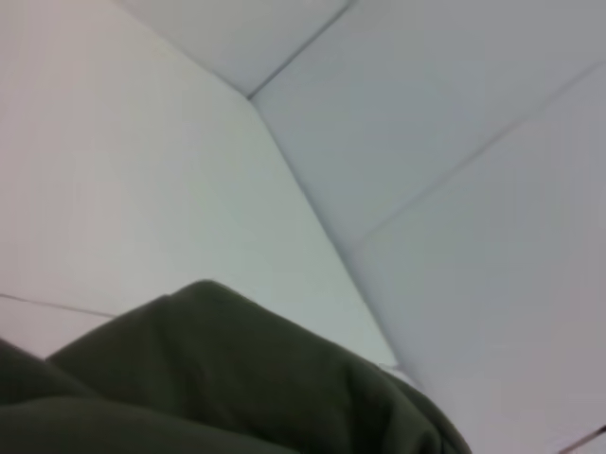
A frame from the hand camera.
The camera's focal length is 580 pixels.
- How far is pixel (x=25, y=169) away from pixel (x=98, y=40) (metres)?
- 0.319 m
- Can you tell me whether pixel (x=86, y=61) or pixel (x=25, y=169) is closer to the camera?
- pixel (x=25, y=169)
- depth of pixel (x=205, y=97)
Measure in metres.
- 0.871 m
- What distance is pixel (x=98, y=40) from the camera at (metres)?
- 0.683 m
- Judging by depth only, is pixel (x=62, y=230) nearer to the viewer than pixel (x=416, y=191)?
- yes
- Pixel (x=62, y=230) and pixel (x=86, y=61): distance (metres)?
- 0.280 m
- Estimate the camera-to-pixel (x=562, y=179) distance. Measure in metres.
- 0.728 m
